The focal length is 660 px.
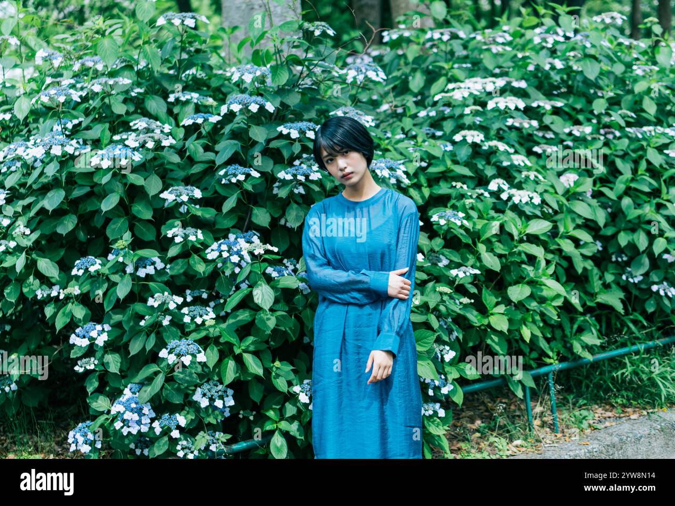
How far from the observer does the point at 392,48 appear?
5.76 meters

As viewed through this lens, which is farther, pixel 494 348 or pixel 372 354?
pixel 494 348

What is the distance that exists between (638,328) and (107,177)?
388 cm

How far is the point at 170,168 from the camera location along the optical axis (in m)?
3.76

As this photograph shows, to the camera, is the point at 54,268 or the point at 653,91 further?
the point at 653,91

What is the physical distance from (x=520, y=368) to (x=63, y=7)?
36.3 feet

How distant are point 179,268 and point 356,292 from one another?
1.07m

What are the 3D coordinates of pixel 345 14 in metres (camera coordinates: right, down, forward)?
(0.15, -4.22, 11.64)

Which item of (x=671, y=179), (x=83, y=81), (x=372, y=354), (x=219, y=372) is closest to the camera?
(x=372, y=354)

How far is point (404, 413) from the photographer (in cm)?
290

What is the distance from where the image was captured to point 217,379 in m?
3.36

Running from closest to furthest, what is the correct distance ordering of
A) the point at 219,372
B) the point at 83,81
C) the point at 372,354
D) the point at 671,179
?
the point at 372,354, the point at 219,372, the point at 83,81, the point at 671,179

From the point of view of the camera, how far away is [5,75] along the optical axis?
432 centimetres

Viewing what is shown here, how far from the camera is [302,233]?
3801 millimetres

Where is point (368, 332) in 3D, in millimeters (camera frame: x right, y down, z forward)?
(135, 348, 2900)

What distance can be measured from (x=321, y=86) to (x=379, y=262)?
182 centimetres

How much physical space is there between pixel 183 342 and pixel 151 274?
546mm

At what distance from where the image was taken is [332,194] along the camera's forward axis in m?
3.85

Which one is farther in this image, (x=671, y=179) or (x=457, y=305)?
(x=671, y=179)

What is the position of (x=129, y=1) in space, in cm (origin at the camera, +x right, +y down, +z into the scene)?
(-388, -471, 1234)

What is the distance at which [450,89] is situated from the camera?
4898 millimetres

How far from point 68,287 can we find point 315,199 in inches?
55.4

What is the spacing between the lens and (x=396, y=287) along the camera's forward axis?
281 cm
